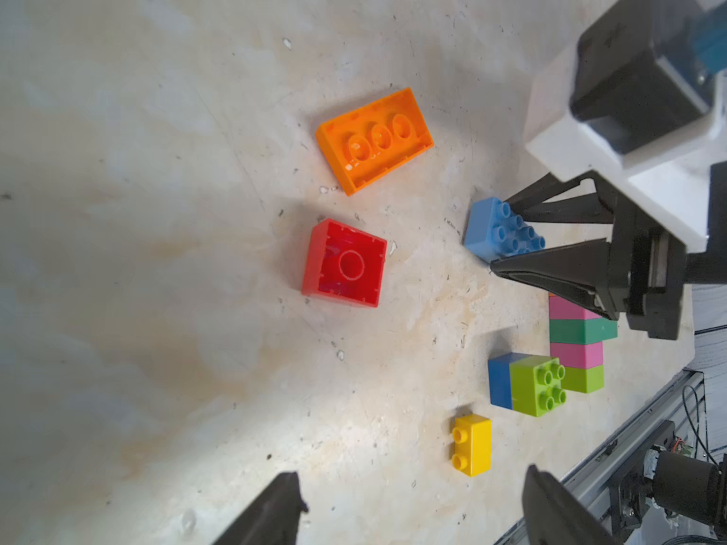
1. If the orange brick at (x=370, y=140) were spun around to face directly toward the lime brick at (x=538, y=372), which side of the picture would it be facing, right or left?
right
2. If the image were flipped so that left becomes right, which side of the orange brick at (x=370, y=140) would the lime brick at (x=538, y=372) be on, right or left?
left
